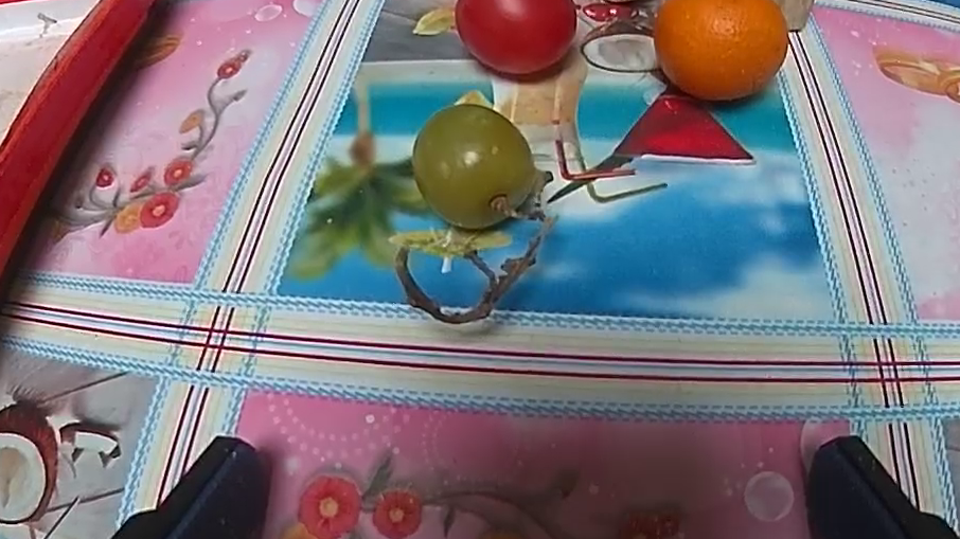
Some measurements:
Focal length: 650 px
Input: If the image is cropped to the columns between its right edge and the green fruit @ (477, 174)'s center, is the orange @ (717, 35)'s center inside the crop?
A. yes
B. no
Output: A. yes
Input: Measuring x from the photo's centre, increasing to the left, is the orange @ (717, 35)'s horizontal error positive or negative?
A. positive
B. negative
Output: B. negative
